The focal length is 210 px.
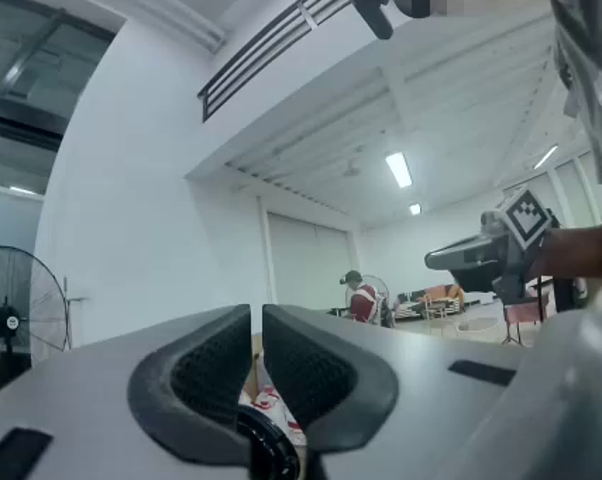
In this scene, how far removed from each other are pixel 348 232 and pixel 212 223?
13.647 ft

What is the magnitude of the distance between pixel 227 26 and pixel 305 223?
3677mm

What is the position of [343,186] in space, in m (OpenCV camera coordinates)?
(0.697, -0.847, 3.381)

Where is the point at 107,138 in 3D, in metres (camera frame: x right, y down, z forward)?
(-1.595, -0.807, 1.182)

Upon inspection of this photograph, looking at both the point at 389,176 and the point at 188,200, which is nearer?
the point at 188,200

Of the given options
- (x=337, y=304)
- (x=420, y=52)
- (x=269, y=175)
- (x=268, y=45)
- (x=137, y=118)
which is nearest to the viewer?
(x=420, y=52)

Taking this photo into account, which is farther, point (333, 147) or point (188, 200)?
point (333, 147)

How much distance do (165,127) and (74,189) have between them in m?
1.14

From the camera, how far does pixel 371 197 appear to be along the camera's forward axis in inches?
158.64

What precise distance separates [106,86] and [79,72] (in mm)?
726

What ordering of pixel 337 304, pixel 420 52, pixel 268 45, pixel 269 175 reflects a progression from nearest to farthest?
pixel 420 52 → pixel 268 45 → pixel 269 175 → pixel 337 304

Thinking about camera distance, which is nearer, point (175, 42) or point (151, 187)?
point (151, 187)

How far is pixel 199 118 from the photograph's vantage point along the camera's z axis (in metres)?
2.09

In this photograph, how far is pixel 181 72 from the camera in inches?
75.25

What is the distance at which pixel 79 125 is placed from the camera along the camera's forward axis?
3.161 ft

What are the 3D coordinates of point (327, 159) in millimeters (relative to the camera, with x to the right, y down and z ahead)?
(352, -975, 2513)

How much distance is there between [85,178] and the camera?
1034 mm

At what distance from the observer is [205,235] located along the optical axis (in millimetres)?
1953

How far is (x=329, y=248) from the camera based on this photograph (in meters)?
4.66

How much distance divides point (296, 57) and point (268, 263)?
2195mm

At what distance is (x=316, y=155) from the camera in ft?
7.85

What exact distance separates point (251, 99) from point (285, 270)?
2.42 m

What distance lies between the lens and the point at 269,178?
2778 millimetres
